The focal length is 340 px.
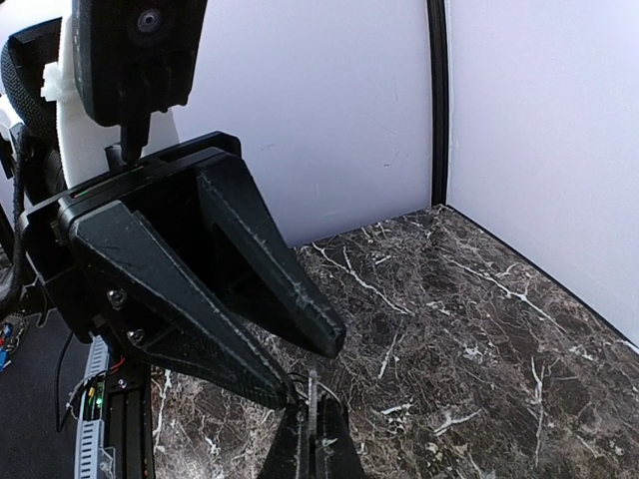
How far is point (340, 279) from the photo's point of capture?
2.031 ft

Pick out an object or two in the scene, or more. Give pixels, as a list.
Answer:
- thin silvery keyring [312,383]

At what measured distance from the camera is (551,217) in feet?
1.741

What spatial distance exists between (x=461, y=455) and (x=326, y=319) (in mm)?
353

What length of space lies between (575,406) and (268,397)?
464mm

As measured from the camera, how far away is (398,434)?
1.164ft

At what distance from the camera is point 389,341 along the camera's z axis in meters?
0.481

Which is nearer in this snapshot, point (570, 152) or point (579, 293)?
point (570, 152)

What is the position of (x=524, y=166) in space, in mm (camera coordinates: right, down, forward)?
(418, -144, 566)

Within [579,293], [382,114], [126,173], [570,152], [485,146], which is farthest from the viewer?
[382,114]

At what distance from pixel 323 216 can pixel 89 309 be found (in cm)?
67.5

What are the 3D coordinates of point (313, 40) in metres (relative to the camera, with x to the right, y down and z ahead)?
(0.006, -0.391, 0.593)

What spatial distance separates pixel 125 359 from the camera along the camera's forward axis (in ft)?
1.605

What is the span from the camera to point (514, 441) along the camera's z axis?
309 millimetres

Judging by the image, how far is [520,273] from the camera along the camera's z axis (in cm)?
55.6

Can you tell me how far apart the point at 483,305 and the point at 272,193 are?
46.8 centimetres

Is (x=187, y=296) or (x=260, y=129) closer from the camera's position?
(x=187, y=296)

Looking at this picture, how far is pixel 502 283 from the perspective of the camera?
0.543 metres
